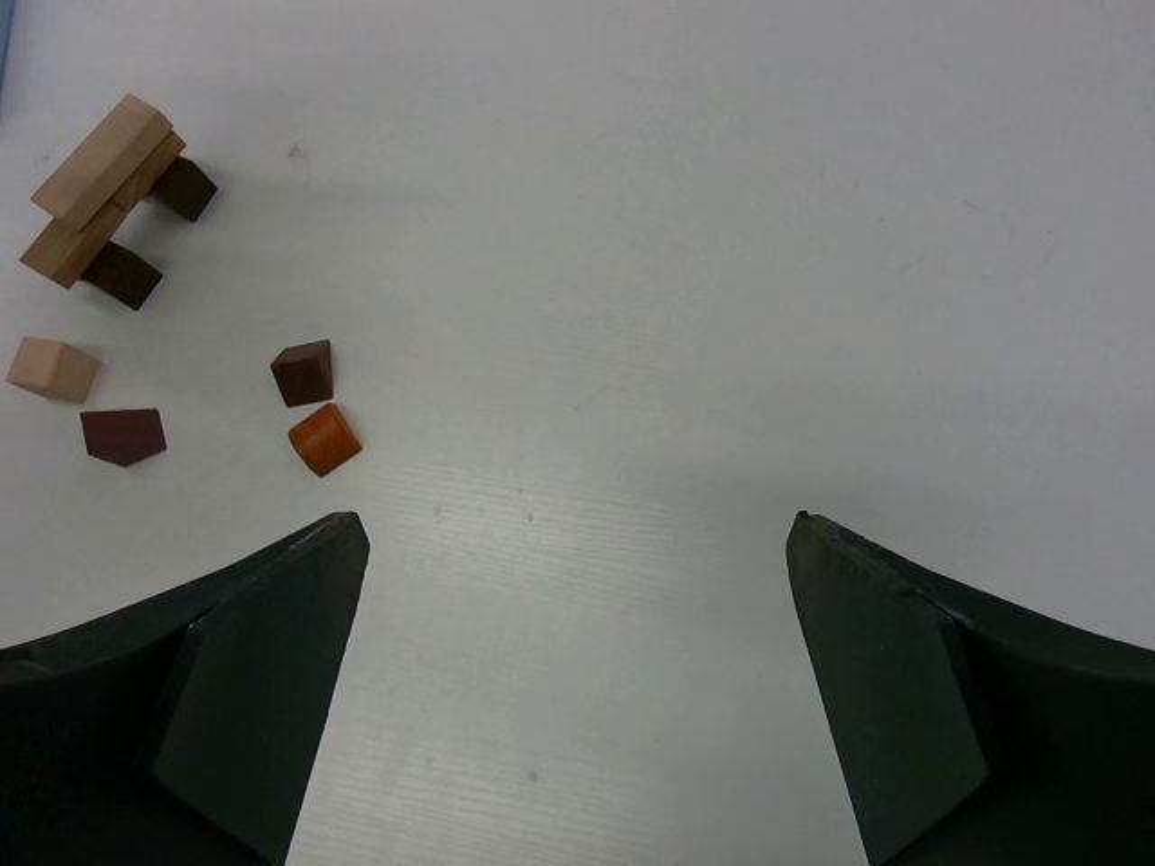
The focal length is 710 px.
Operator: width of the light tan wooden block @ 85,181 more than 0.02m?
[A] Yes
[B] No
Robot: [A]
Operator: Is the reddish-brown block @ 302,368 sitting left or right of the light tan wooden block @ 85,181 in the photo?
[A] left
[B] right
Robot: [B]
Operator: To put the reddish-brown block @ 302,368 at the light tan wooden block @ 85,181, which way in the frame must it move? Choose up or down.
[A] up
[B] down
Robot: [A]
